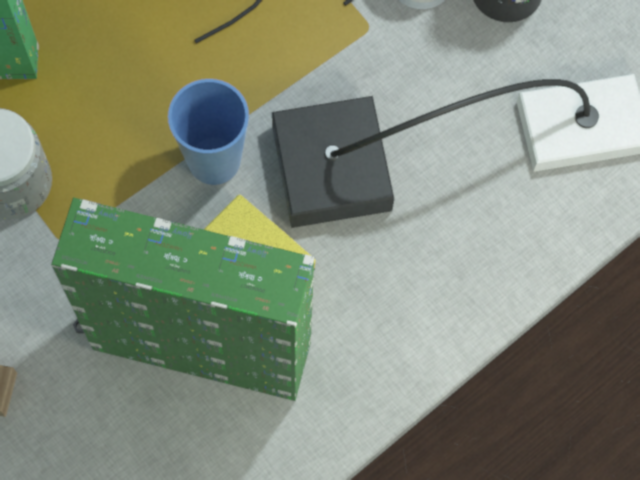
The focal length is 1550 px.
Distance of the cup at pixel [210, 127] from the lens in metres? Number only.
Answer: 1.53
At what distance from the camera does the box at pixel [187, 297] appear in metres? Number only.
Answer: 1.22
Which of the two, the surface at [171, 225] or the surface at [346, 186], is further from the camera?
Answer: surface at [346, 186]
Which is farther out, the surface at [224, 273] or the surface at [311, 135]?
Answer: surface at [311, 135]
